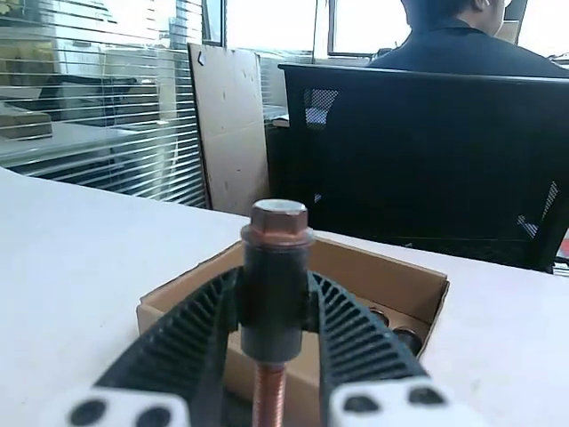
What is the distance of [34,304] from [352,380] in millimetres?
328

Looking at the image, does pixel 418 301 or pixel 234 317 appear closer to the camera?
pixel 234 317

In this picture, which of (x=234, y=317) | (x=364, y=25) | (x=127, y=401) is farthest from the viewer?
(x=364, y=25)

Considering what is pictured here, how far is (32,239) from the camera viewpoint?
0.44m

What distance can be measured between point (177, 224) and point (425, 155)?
441mm

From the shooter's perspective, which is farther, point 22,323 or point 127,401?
point 22,323

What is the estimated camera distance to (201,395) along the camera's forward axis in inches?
3.18

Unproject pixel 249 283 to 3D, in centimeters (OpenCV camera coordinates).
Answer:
(-1.3, 2.1, 11.8)

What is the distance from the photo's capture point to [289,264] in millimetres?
116

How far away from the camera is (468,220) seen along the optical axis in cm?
71.5

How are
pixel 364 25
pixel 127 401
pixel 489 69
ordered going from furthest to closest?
1. pixel 364 25
2. pixel 489 69
3. pixel 127 401

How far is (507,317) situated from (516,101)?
0.43 meters

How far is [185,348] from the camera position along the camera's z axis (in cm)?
9.1

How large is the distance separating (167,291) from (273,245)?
182 mm

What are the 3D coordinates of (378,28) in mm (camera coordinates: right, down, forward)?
(477, -1027, 2226)

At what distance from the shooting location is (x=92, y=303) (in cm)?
32.9

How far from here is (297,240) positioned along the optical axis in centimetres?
11.6

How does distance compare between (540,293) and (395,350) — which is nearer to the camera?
(395,350)

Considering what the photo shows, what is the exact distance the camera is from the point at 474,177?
2.269ft

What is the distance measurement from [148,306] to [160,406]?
0.626 ft

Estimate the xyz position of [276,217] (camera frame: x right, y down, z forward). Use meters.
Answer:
(-0.005, 0.001, 0.115)

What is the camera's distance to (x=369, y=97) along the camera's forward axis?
2.262ft

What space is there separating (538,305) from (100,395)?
364 mm
